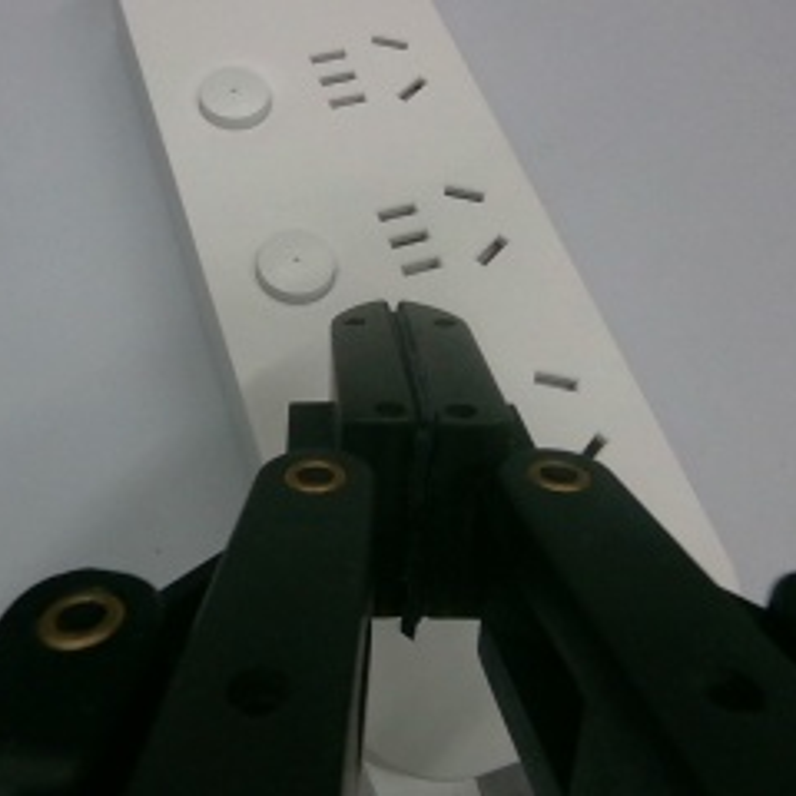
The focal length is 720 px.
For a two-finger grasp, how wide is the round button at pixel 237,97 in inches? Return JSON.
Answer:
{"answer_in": 0.6}
